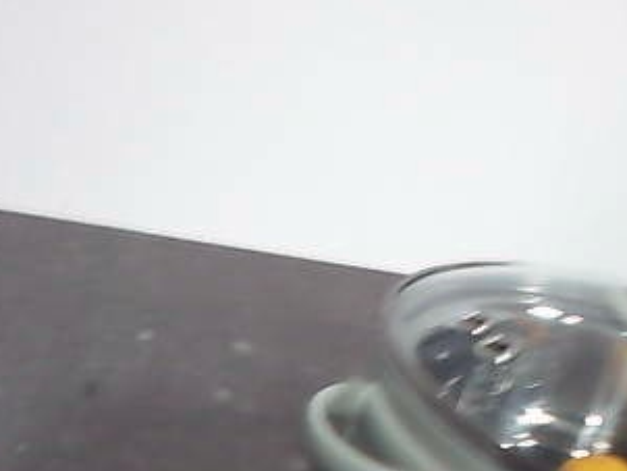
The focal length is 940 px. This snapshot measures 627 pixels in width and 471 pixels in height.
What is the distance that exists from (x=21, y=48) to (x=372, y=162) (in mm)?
293

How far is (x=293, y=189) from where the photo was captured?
0.84m

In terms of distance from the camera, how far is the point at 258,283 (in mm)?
758

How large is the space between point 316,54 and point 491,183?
197 mm

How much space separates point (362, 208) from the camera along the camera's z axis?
33.53 inches

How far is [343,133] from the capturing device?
0.82m

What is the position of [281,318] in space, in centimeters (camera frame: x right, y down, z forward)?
(-2.4, 6.1, 69.8)

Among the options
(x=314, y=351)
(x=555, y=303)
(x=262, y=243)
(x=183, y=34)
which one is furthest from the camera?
(x=262, y=243)

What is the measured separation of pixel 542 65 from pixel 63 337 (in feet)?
1.53

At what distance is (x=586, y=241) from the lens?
0.89 m

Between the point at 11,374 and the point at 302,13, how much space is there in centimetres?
38.4

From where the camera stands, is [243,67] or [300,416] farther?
[243,67]

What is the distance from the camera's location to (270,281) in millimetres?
769

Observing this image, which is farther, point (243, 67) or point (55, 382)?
point (243, 67)

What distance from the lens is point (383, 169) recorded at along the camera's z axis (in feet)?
2.76

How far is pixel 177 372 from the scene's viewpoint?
59.0 cm

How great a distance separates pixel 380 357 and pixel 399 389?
0.02 metres

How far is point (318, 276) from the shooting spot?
798mm

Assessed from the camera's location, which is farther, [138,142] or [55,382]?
[138,142]

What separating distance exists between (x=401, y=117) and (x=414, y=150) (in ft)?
0.11

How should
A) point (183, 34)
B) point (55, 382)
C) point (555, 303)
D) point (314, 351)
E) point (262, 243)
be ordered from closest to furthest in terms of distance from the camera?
point (555, 303) → point (55, 382) → point (314, 351) → point (183, 34) → point (262, 243)

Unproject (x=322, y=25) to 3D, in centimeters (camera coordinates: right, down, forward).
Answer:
(0.9, -16.9, 78.9)

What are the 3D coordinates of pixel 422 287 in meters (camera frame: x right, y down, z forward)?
(0.048, 0.023, 0.415)
